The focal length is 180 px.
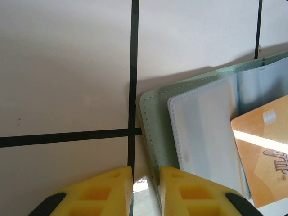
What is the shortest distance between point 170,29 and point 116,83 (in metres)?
0.043

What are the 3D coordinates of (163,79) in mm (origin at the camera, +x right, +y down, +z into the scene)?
(11, -16, 97)

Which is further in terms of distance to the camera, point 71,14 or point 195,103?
point 195,103

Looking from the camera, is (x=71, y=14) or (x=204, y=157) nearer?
(x=71, y=14)

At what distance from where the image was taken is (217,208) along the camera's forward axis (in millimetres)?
57

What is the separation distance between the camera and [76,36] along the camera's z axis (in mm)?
75

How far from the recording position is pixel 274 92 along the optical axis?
128mm

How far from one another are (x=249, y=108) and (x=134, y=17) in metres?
0.095

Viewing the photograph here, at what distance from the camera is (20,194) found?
0.235 feet

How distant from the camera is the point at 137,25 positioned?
87 mm

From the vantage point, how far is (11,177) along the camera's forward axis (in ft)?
0.228

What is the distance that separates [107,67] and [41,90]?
29 millimetres

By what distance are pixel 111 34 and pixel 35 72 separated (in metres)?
0.036

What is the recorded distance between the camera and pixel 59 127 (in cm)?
7.6

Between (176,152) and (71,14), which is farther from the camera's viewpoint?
(176,152)

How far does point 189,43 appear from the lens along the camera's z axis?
0.337 ft

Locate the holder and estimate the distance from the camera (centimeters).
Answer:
(155, 117), 9.2 centimeters

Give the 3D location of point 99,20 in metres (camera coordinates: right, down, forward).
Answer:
(-0.020, -0.040, 0.079)
